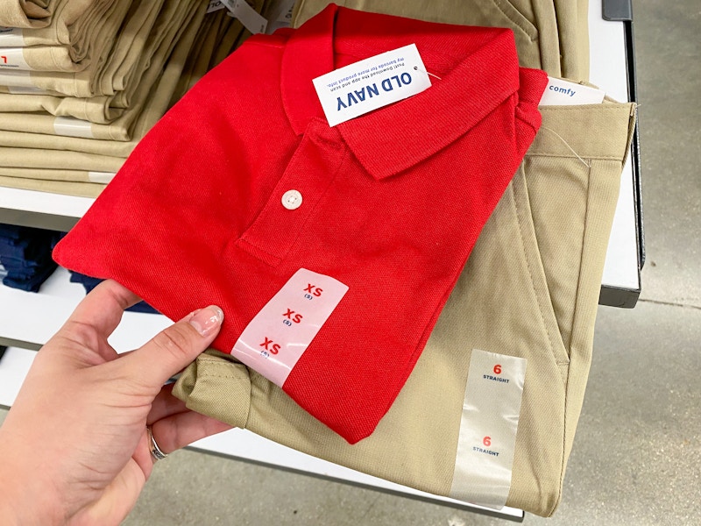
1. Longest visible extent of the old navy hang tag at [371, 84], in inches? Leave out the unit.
2.4
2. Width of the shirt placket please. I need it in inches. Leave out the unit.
1.2
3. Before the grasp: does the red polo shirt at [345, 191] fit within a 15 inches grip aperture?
yes
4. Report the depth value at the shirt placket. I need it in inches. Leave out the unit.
17.4
